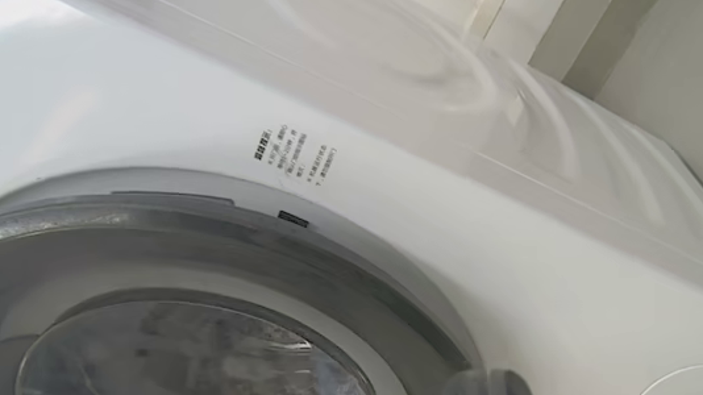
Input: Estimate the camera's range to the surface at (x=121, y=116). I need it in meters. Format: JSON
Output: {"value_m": 0.400}
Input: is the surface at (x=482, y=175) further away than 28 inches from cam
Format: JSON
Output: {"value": false}
